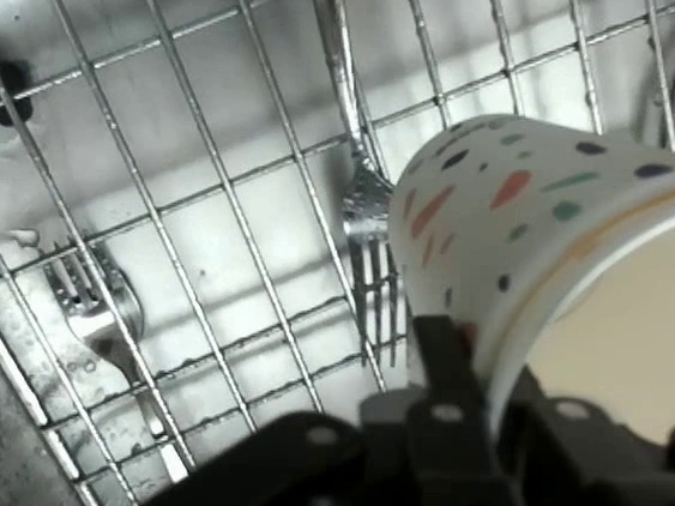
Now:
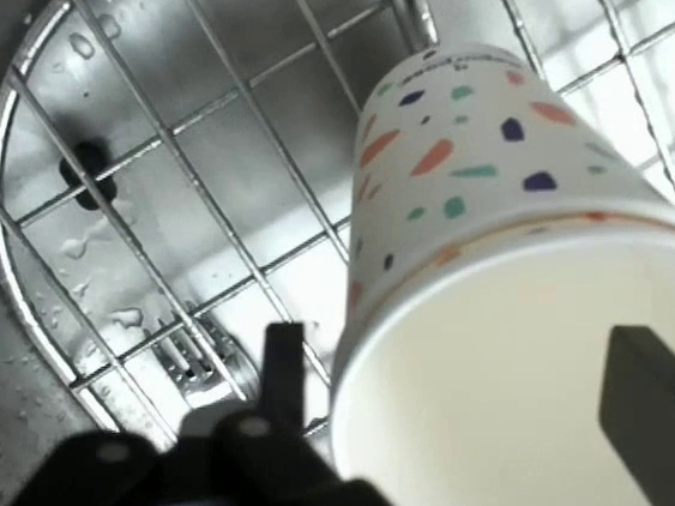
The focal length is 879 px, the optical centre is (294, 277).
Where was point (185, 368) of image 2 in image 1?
[72, 294]
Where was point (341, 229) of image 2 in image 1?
[238, 184]
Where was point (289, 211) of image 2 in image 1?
[192, 160]
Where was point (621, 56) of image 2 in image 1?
[506, 72]
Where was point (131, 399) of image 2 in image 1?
[17, 315]
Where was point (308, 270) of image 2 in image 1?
[201, 218]
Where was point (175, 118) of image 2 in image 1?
[98, 53]
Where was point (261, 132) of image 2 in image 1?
[177, 82]
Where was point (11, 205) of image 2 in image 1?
out of view
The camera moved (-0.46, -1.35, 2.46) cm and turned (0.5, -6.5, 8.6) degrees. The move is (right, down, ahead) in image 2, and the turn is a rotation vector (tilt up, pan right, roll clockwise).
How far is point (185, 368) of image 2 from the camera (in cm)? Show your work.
Same point in image 1: (72, 294)
Lens distortion: small
With the camera's turn undone = (72, 294) rotated by (-0.5, 6.5, -8.6) degrees = (181, 326)
Parallax in y = 326 - 368 = -42 px
Pixels from centre = 326 - 277 = 49 px
Depth = (focal length * move down - pixels from centre * move ahead) / parallax = (879 * (-1.35) - 49 * 2.46) / (-42) = (-1186.65 - 120.54) / (-42) = -1307.19 / (-42) = 31.1 cm
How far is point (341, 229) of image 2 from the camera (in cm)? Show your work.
Same point in image 1: (238, 184)
Lens distortion: small
With the camera's turn undone = (238, 184) rotated by (-0.5, 6.5, -8.6) degrees = (325, 194)
Parallax in y = 194 - 229 = -35 px
Pixels from centre = 194 - 277 = -83 px
Depth = (focal length * move down - pixels from centre * move ahead) / parallax = (879 * (-1.35) - (-83) * 2.46) / (-35) = (-1186.65 - (-204.18)) / (-35) = -982.47 / (-35) = 28.1 cm
